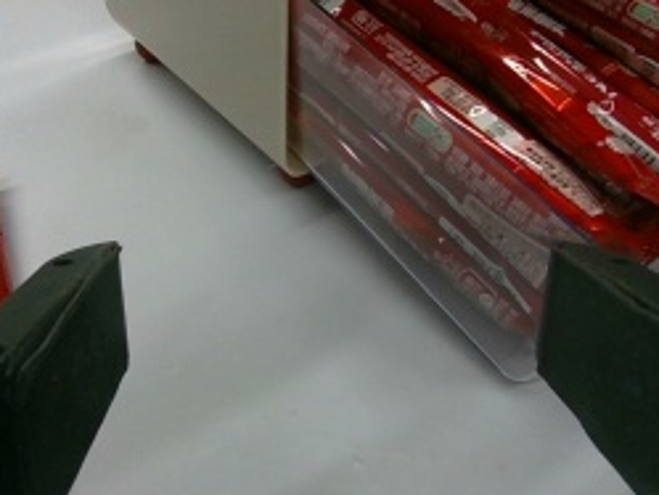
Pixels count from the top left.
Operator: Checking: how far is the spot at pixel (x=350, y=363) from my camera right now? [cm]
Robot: The spot at pixel (x=350, y=363) appears at a camera distance of 16.8 cm.
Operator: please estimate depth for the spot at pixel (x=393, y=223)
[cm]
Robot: The range from the camera to the spot at pixel (x=393, y=223) is 16.9 cm.
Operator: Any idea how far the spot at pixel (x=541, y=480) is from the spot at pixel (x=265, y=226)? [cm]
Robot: The distance from the spot at pixel (x=541, y=480) to the spot at pixel (x=265, y=226) is 11.6 cm.
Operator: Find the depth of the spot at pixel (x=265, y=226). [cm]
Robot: The estimated depth of the spot at pixel (x=265, y=226) from the camera is 20.6 cm.
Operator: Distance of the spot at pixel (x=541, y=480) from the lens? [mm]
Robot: The spot at pixel (x=541, y=480) appears at a camera distance of 148 mm.
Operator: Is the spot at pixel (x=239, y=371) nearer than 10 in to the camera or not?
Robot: Yep.
